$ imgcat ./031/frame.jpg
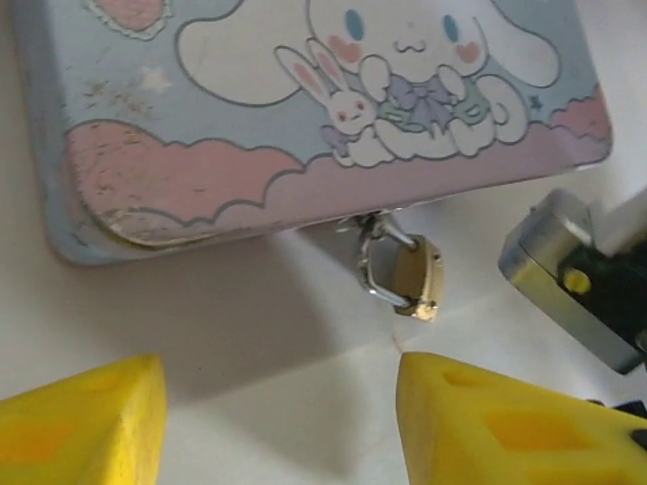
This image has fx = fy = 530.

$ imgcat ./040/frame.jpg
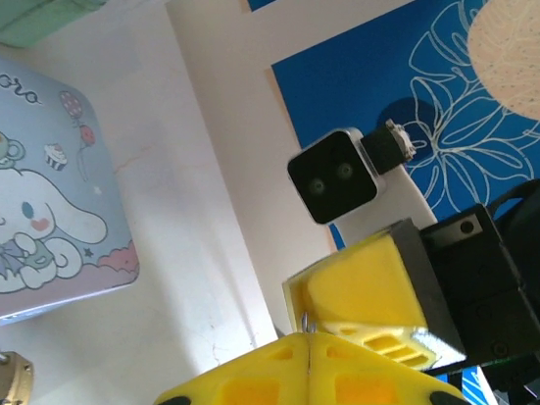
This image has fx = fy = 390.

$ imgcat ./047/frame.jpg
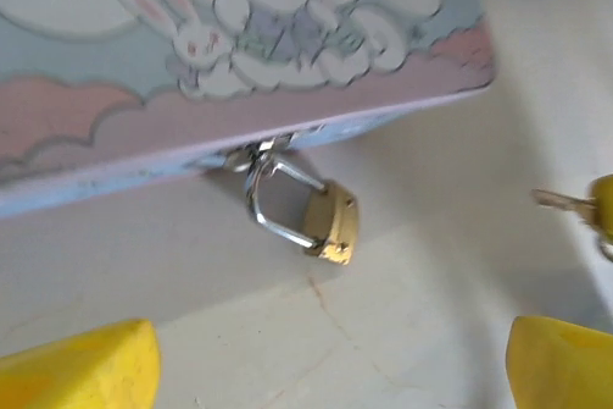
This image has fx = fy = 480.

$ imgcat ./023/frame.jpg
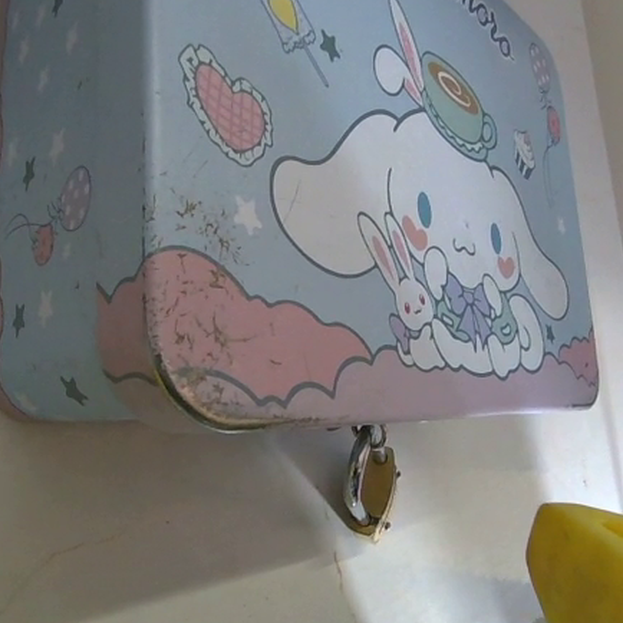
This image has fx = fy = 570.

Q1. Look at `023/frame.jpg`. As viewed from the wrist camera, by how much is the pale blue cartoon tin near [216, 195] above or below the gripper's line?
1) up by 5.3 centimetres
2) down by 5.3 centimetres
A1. 1

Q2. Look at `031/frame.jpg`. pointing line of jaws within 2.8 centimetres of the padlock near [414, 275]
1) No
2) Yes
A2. 1

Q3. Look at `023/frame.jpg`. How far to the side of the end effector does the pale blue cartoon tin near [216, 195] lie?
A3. Left by 0.6 centimetres

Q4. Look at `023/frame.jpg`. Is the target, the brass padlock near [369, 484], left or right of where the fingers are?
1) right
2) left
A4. 1

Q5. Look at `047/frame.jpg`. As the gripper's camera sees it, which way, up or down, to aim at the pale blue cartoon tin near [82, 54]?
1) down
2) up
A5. 2

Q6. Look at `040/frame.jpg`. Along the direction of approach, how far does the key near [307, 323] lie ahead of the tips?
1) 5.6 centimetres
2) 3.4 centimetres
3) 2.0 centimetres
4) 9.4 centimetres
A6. 3

